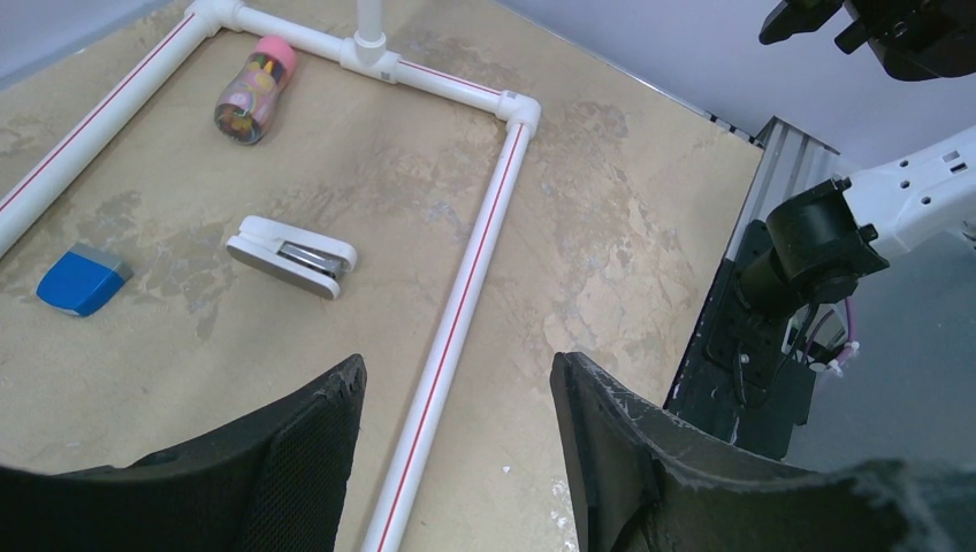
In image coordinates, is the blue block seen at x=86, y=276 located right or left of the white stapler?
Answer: left
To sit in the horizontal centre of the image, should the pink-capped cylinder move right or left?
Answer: right
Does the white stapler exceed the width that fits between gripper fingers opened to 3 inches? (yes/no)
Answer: no
